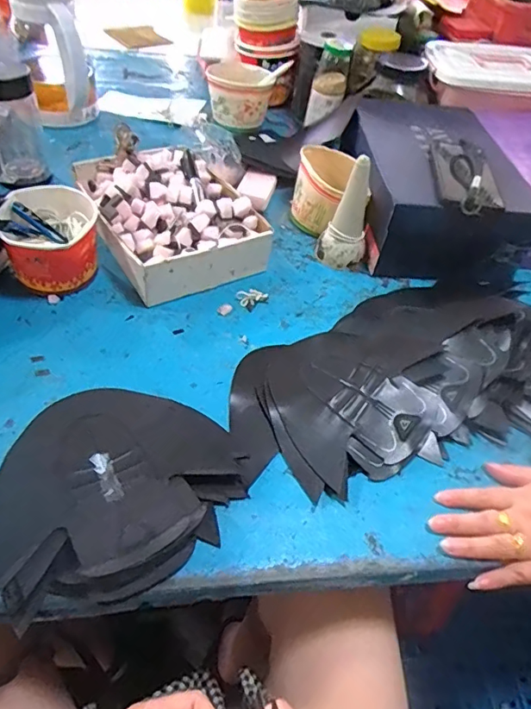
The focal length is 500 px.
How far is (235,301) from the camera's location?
2.078 feet

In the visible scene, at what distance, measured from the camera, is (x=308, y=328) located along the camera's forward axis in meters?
0.623

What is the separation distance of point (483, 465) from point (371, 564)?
16.8cm

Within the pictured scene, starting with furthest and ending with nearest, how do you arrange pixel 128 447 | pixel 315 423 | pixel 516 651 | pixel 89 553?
pixel 516 651
pixel 315 423
pixel 128 447
pixel 89 553

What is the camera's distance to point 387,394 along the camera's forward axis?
524 millimetres

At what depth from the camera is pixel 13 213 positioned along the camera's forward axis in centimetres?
60.7

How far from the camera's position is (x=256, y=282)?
65.9 centimetres

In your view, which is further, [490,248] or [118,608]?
[490,248]

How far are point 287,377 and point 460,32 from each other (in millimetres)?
955

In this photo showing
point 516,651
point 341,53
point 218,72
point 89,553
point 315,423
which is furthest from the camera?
point 218,72

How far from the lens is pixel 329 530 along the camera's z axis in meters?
0.450

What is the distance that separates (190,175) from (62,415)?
1.342 feet

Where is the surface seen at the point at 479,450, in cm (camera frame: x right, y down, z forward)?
(22.1, 9.9, 52.4)

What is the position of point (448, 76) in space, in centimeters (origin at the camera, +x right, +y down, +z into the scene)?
(31.1, -47.2, 85.4)

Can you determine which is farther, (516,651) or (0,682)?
(516,651)

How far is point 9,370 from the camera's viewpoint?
522 mm

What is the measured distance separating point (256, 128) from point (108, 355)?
62.3 centimetres

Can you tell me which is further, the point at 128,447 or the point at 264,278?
the point at 264,278

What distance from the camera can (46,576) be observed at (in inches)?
15.13

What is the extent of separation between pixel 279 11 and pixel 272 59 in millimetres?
81

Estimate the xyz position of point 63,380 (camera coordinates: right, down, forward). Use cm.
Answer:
(-21.3, 2.8, 53.0)

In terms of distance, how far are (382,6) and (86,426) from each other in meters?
1.053

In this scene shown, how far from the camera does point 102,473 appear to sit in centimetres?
42.3
